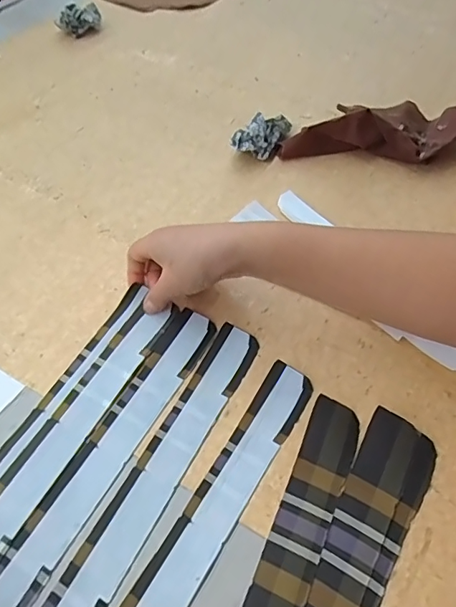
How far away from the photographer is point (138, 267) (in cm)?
44.2

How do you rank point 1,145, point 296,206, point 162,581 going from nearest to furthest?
1. point 162,581
2. point 296,206
3. point 1,145

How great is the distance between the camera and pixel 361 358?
40.6 cm

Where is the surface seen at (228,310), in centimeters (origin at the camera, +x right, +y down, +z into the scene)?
(0.1, 0.6, 44.6)

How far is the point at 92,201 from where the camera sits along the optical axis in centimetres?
52.1

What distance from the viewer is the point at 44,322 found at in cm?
44.0

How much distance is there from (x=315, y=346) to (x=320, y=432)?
0.076 metres

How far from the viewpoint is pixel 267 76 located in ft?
2.117

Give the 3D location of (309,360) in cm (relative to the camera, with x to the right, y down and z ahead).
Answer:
(6.7, 4.6, 40.9)

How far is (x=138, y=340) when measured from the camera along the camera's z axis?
42.4 cm

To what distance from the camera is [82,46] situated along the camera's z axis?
68.9 cm

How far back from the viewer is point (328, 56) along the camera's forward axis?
675 millimetres

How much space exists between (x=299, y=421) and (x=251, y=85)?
458 mm

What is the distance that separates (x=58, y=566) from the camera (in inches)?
13.14

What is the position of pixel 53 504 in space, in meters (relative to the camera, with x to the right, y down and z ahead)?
(-0.118, 0.136, 0.355)

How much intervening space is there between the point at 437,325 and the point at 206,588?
0.224 metres

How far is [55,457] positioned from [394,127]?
45.7 centimetres

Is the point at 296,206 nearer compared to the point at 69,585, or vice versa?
the point at 69,585

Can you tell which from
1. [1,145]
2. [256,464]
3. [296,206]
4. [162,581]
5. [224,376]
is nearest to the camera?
[162,581]

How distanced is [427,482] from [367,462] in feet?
0.139

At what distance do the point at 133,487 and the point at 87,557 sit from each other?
0.048 meters

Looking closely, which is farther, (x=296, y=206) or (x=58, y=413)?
(x=296, y=206)

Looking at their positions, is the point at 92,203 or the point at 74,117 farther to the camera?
the point at 74,117
